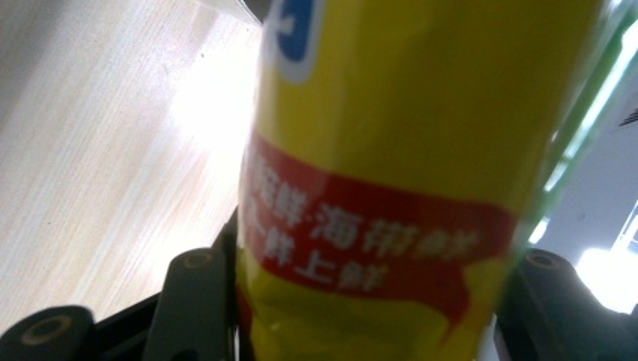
the spot at column 130, row 232 distance from viewpoint (metres):
0.23
depth of the spot at column 42, row 214 (metres):
0.16
the spot at column 45, row 152 depth from viewpoint (metres):
0.14
the spot at column 151, row 97 camera range (metres):
0.18
sensor-to-spot at column 53, row 84 distance (metres):
0.13
distance camera to the spot at column 331, row 229 (metres):
0.05
the spot at column 151, row 81 range from camera (metres):
0.18
line length the spot at column 45, row 152 to the spot at column 130, row 232 (metres):
0.10
